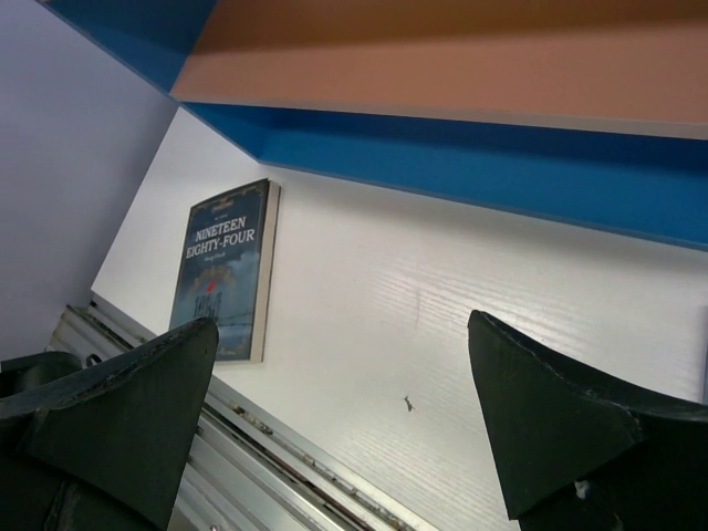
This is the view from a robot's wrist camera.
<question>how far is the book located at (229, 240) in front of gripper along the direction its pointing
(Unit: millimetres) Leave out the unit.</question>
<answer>269</answer>
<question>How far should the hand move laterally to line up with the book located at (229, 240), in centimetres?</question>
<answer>13.9 to the left</answer>
